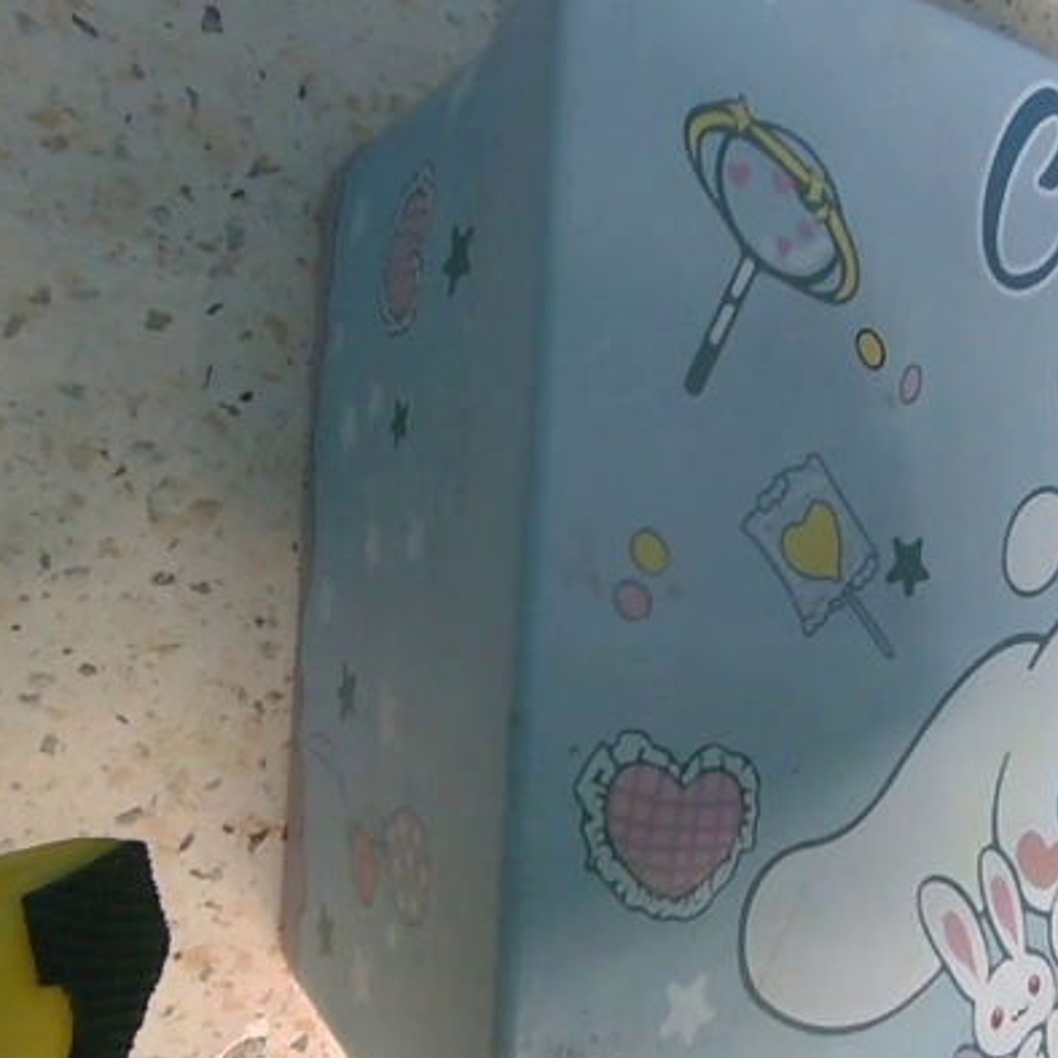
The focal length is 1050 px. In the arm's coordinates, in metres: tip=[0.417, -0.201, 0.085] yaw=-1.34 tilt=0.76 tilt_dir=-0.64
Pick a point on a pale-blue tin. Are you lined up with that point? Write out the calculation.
Pale-blue tin: at (868, 543)
Spot straight below the gripper: (666, 898)
Offset right in the image ≈ 0.021 m
Offset up in the image ≈ 0.031 m
Image right, in the arm's axes = (cos(yaw), sin(yaw)) = (cos(-1.34), sin(-1.34)) = (0.229, -0.973)
Image up, in the arm's axes = (-sin(yaw), cos(yaw)) = (0.973, 0.229)
Move = offset right · image right + offset up · image up = 0.021 · (0.229, -0.973) + 0.031 · (0.973, 0.229) = (0.035, -0.013) m
Target = tip + move = (0.417, -0.201) + (0.035, -0.013) = (0.452, -0.214) m
Length of the move = √(0.035² + (-0.013)²) = 0.037 m
Lined up (within 0.02 m)? 0.037 ≥ 0.02, so no
